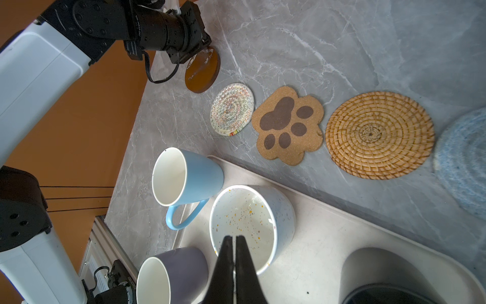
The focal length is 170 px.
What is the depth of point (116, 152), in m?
0.603
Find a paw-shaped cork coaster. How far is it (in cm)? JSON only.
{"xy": [287, 117], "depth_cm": 27.9}
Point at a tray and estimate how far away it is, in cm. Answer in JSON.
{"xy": [302, 277], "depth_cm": 23.1}
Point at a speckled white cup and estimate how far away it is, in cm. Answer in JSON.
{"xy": [252, 211], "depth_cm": 27.7}
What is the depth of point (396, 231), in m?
0.193
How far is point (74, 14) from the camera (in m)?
0.194
